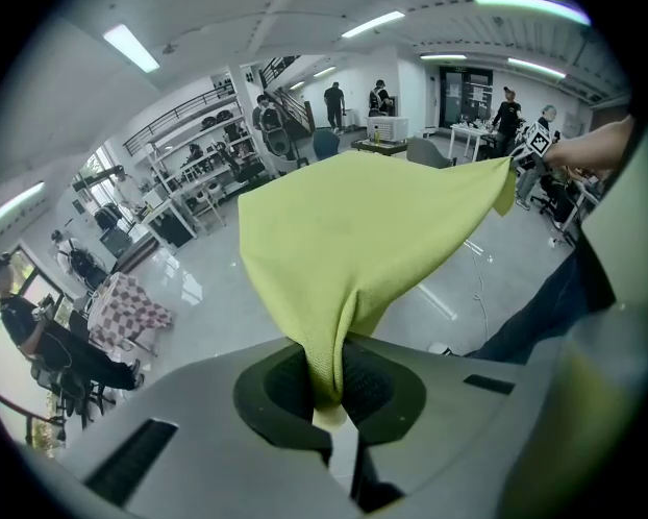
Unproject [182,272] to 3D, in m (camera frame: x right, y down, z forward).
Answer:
(-2.507, 0.248, 2.283)

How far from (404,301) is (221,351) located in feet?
6.264

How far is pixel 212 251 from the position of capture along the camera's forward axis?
2.438 m

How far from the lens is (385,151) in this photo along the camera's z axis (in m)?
1.650

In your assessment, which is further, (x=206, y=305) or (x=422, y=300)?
(x=206, y=305)

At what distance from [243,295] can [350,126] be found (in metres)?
7.947

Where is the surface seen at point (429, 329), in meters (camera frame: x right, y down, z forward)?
(0.917, 0.619, 1.171)

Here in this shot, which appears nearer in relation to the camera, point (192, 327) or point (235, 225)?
point (192, 327)

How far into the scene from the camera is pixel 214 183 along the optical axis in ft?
11.476

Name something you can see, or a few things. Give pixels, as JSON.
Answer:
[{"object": "cloth", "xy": [365, 231]}]

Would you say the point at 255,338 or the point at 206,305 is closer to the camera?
the point at 255,338

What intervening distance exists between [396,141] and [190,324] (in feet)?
12.069

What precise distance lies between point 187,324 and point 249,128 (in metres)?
4.491

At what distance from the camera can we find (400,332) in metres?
1.222

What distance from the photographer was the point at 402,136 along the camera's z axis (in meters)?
1.747

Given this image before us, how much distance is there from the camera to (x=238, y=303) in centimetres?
169.8

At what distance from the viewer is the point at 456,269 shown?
4.699ft

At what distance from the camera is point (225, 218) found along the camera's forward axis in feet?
10.087
